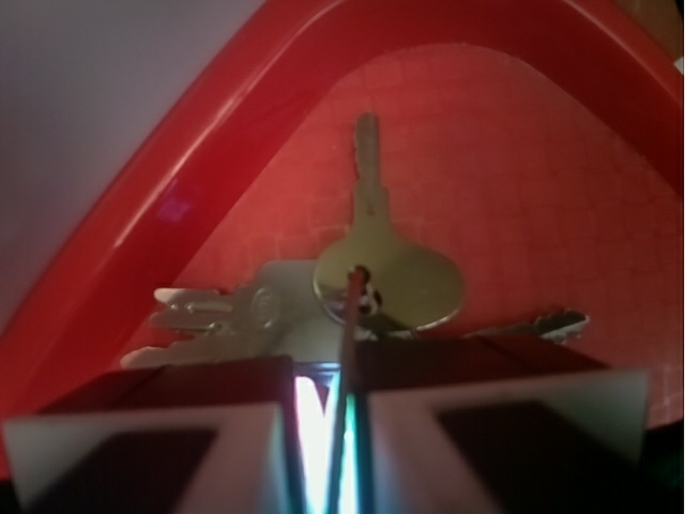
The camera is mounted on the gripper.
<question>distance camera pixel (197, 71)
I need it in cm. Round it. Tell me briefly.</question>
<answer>From the lens, pixel (197, 71) is about 7 cm away.</answer>
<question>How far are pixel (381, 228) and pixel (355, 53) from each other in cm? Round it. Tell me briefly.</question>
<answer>The real-world distance between pixel (381, 228) and pixel (355, 53) is approximately 4 cm.</answer>
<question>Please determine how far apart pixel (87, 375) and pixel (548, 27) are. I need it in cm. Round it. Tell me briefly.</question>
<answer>The actual distance between pixel (87, 375) and pixel (548, 27) is close to 14 cm.</answer>
